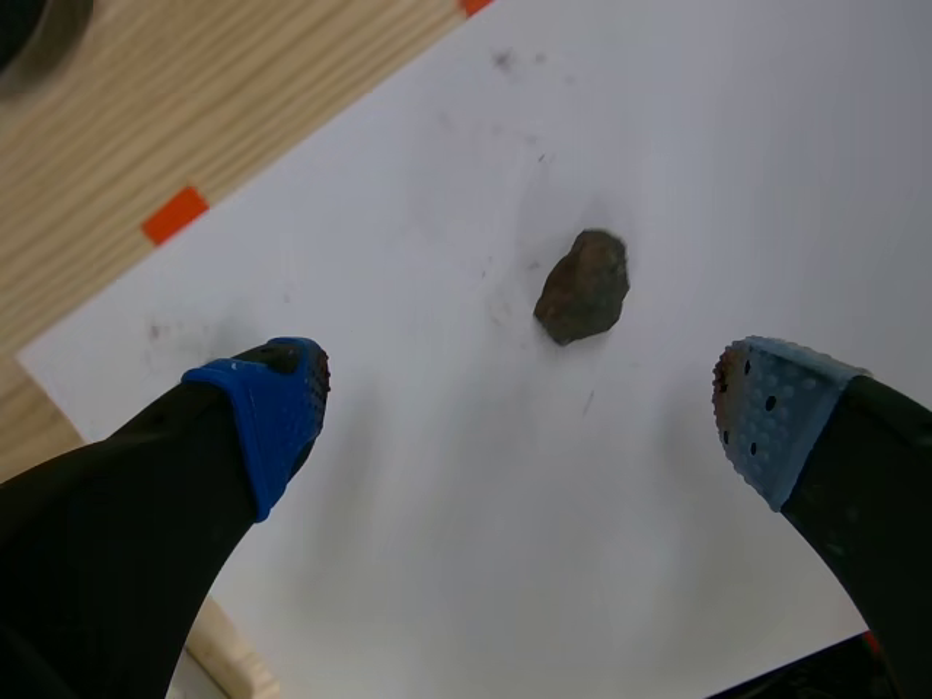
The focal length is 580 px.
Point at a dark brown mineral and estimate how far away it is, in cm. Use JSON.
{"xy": [584, 291], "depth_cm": 13.3}
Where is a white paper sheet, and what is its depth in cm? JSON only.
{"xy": [519, 517], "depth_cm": 17.1}
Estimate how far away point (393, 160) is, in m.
0.145
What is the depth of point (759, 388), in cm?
10.0
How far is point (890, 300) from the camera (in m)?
0.147
